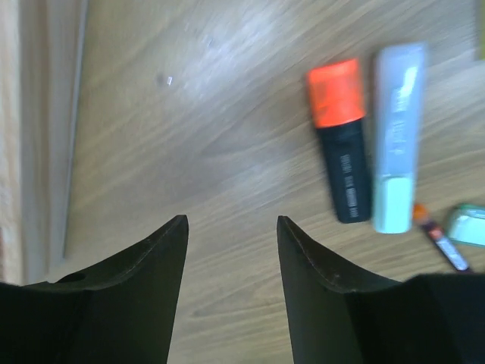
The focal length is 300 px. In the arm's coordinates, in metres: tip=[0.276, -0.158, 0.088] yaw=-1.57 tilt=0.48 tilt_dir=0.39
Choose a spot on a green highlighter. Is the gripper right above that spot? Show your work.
Green highlighter: pixel (465, 229)
Going straight down, the gripper lands at: (254, 170)
Error right in the image ~ 0.139 m
Error up in the image ~ -0.025 m
Image right, in the arm's axes = (cos(yaw), sin(yaw)) = (cos(-1.57), sin(-1.57)) = (0.001, -1.000)
Image up, in the arm's axes = (-sin(yaw), cos(yaw)) = (1.000, 0.001)
Move = error right * image right + error up * image up = 0.139 * (0.001, -1.000) + (-0.025) * (1.000, 0.001) = (-0.025, -0.139) m
Target = tip + move = (0.276, -0.158) + (-0.025, -0.139) = (0.251, -0.297) m
Length of the move = sqrt((-0.025)**2 + (-0.139)**2) = 0.141 m
Lined up (within 0.02 m)? 0.141 >= 0.02, so no
